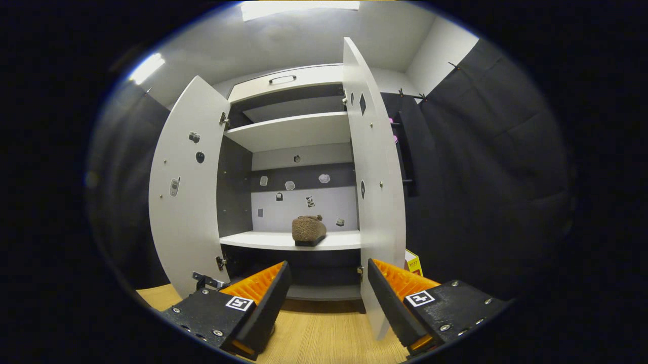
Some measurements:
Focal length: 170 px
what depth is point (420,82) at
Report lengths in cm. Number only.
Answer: 123.9
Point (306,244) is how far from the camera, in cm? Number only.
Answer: 43.0
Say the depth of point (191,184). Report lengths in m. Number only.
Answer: 0.341
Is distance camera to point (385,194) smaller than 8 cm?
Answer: no
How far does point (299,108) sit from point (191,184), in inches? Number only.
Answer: 21.9
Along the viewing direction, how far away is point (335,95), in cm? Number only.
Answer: 54.6
